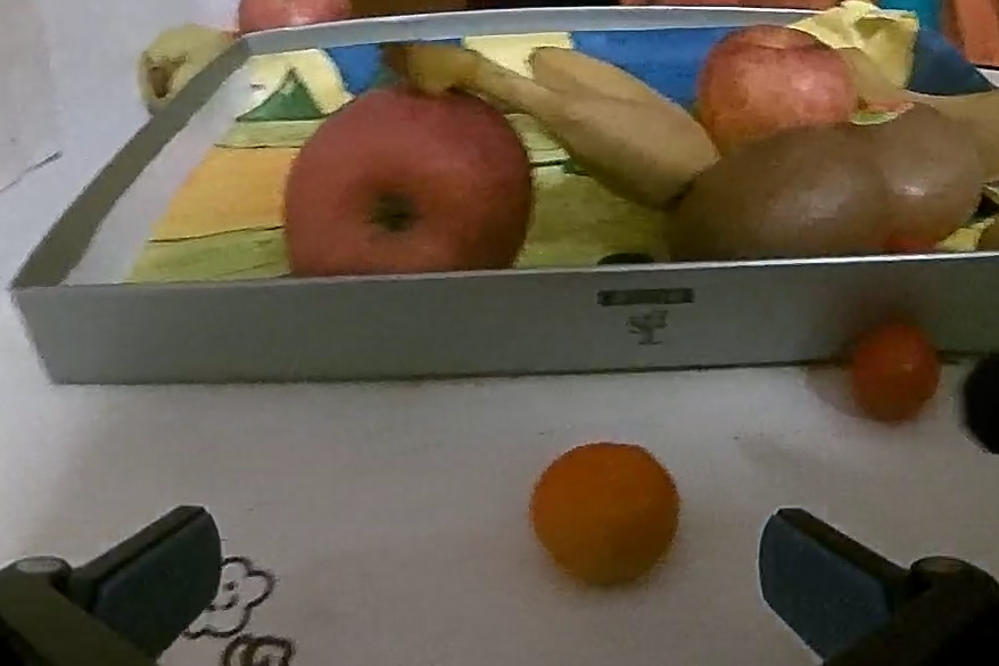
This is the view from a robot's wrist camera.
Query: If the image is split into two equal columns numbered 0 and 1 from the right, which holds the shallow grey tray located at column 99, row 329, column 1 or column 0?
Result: column 1
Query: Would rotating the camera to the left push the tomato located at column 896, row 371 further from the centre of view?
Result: yes
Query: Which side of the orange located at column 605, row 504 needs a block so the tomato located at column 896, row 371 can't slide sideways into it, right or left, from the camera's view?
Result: right
